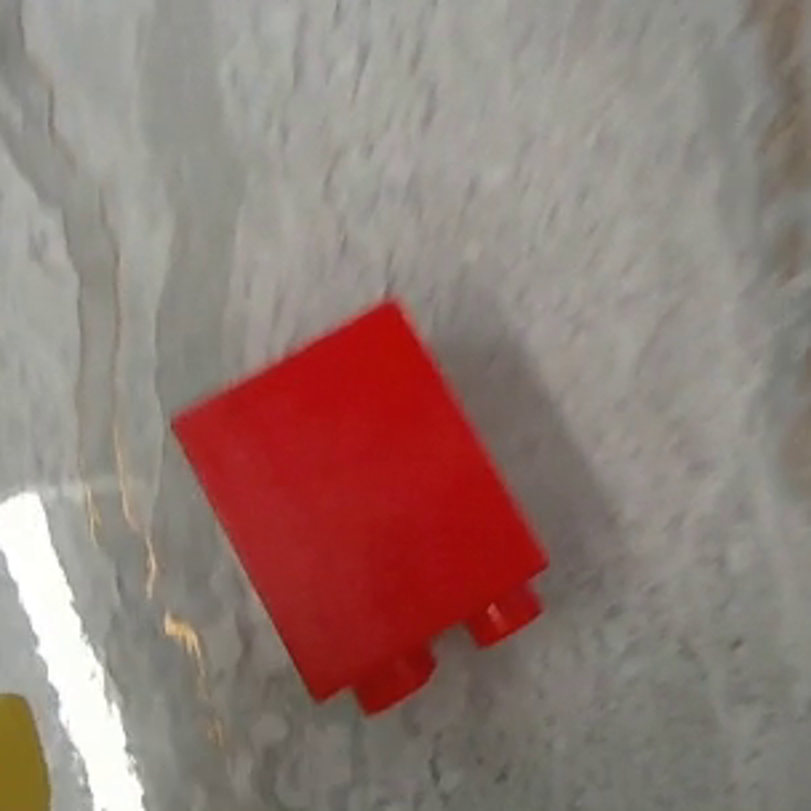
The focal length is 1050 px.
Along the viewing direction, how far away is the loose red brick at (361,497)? 12.4 centimeters
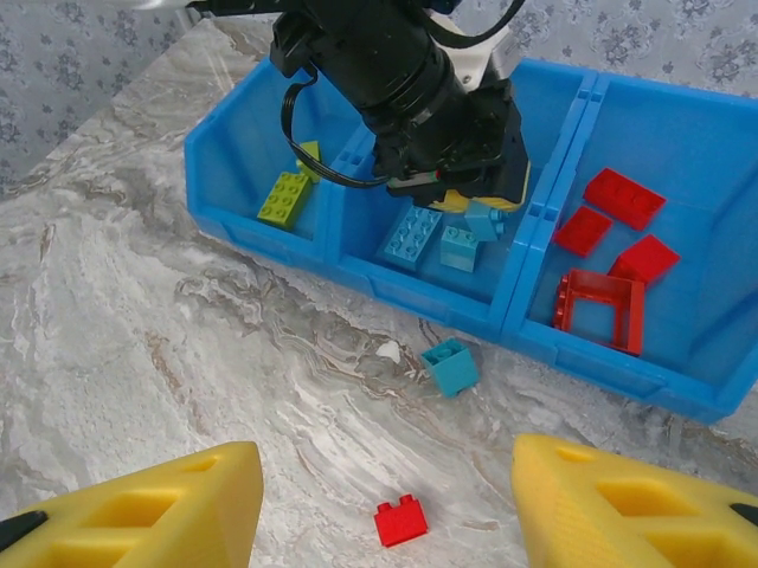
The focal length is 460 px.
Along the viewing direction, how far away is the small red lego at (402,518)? 29.9 centimeters
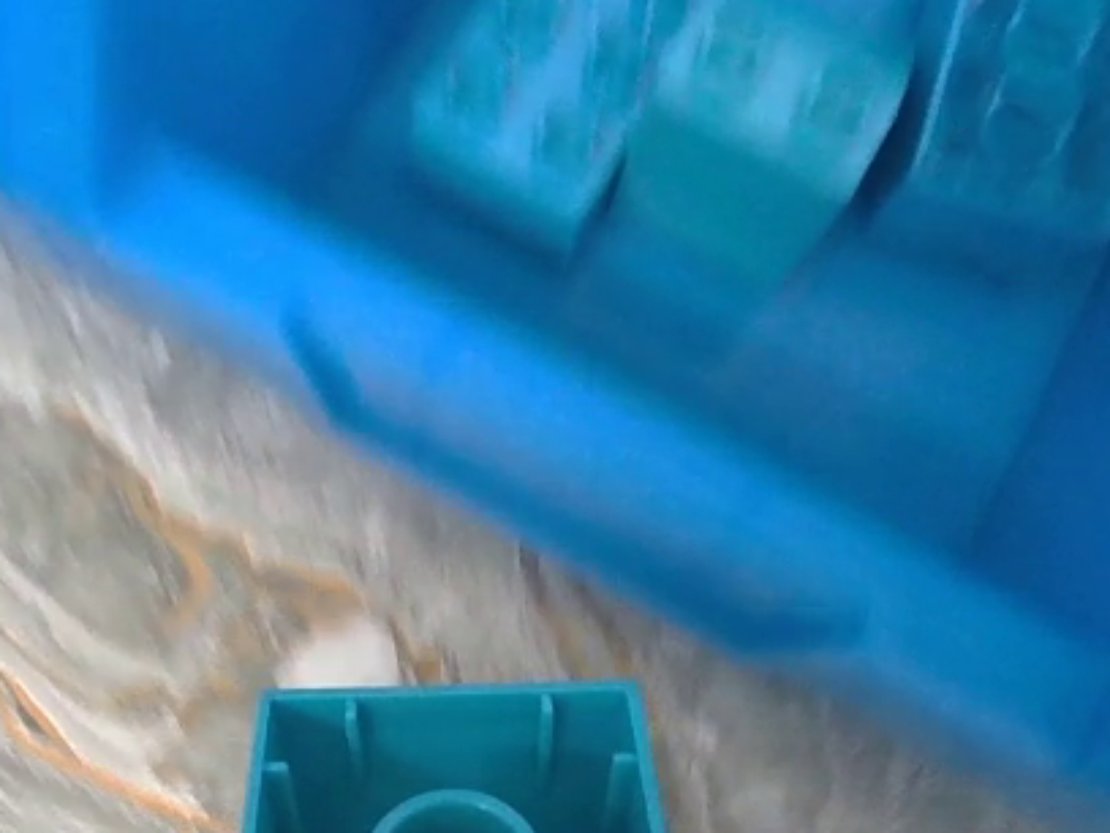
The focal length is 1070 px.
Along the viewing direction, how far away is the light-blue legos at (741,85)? 14.7 centimeters
